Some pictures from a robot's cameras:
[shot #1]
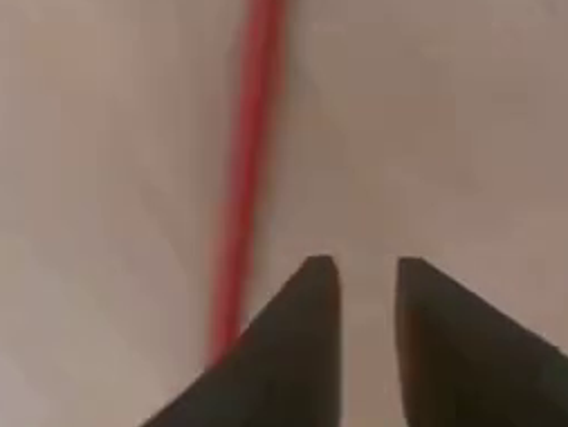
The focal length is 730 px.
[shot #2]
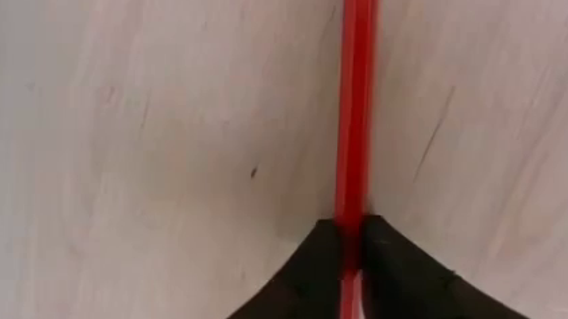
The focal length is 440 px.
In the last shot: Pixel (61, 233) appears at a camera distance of 0.114 m.
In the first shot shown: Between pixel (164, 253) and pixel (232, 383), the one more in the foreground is pixel (232, 383).
